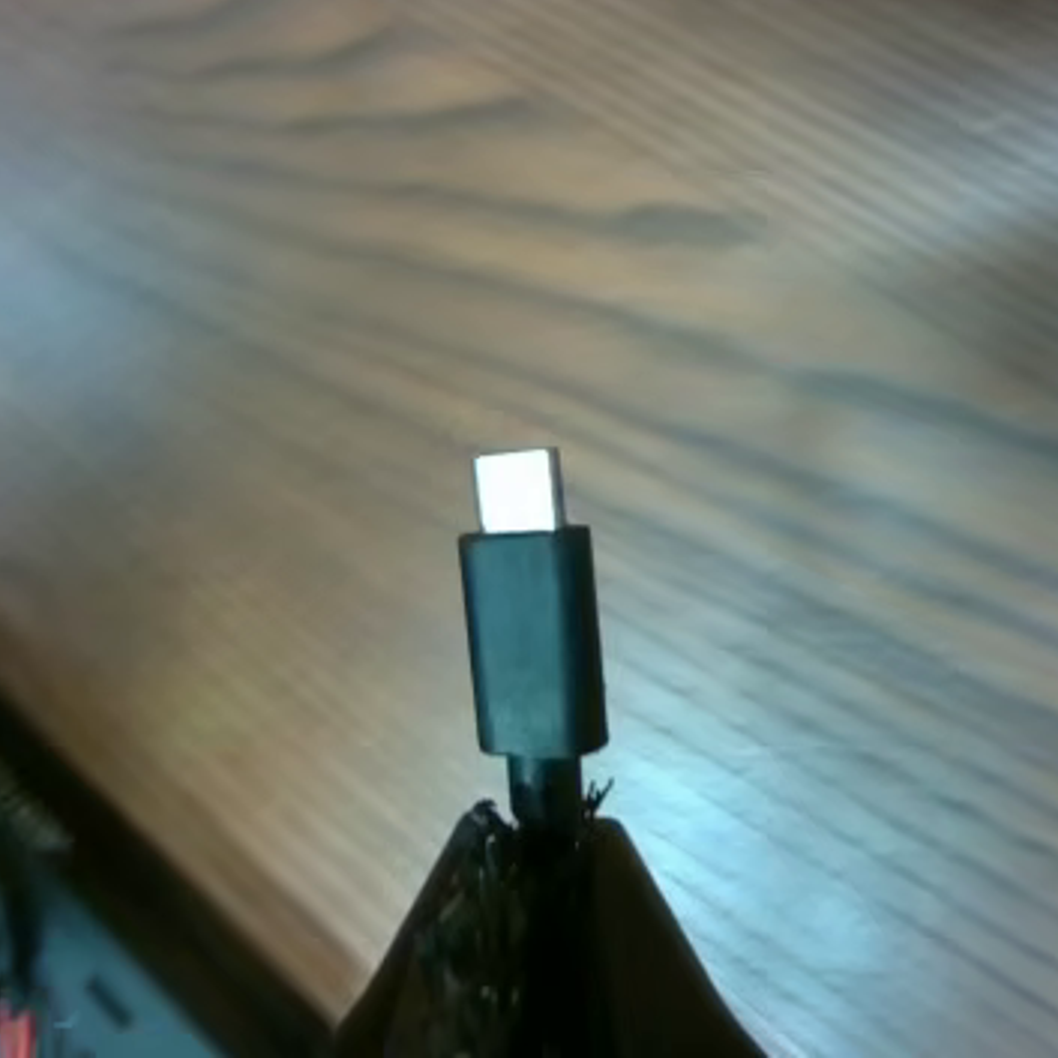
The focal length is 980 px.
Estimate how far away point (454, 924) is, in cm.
6.9
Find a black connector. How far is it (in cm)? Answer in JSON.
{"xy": [526, 558], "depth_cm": 8.9}
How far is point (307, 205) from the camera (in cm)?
20.0
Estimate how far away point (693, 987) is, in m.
0.062
